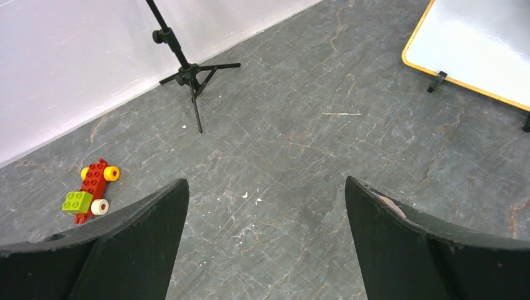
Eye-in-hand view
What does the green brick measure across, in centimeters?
~3.8 centimetres

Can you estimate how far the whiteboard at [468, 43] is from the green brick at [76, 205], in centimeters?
~69.9 centimetres

